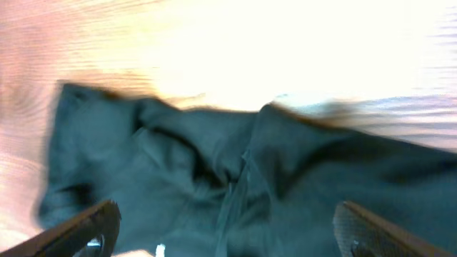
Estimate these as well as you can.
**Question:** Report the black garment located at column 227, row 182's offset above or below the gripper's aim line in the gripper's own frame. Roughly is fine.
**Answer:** down 60 millimeters

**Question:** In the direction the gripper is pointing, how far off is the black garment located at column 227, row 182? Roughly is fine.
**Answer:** 96 millimeters

